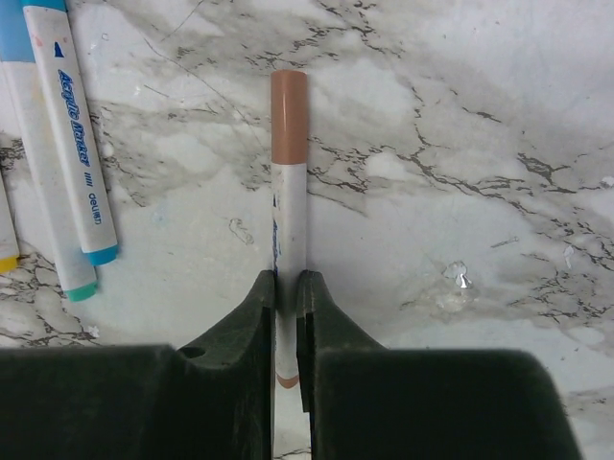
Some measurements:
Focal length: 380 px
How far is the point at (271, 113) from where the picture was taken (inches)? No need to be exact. 5 inches.
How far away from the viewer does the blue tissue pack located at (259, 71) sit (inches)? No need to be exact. This image doesn't seem to have a blue tissue pack in it.
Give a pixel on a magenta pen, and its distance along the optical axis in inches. I can't spot any magenta pen.
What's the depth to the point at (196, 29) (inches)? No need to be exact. 5 inches.
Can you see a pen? Yes.
